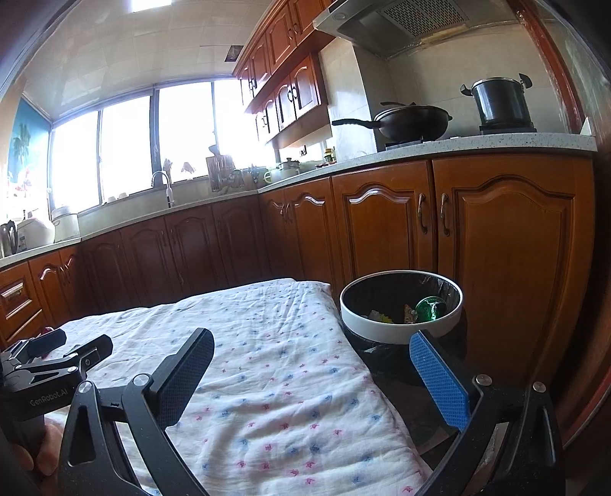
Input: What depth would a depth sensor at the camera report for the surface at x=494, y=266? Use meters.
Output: 0.44
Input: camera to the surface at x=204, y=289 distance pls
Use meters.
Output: 1.56
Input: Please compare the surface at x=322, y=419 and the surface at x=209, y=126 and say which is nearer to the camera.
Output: surface at x=322, y=419
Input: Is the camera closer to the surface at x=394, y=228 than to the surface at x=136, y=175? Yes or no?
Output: Yes
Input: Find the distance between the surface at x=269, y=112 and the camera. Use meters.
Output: 1.75
